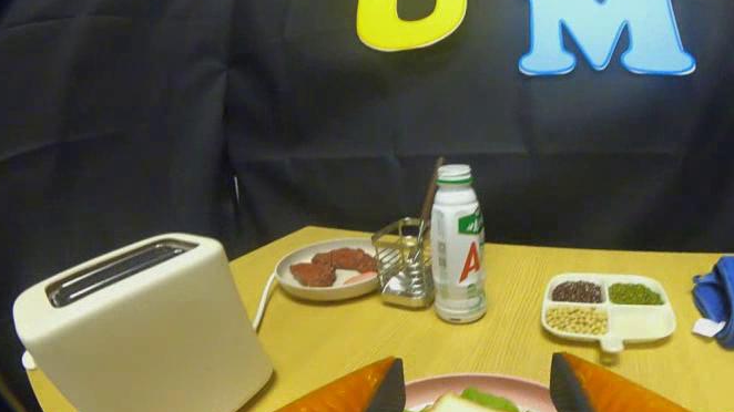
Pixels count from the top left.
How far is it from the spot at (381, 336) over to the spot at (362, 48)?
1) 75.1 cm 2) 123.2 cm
1
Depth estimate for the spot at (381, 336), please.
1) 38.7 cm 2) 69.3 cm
1
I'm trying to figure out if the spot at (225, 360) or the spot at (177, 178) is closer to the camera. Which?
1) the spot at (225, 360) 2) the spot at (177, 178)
1
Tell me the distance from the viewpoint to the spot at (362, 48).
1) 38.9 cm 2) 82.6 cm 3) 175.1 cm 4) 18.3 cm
2
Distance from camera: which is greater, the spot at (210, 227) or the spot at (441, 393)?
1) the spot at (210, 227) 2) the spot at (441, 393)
1
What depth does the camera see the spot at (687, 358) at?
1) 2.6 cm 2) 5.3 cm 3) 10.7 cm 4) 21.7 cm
4
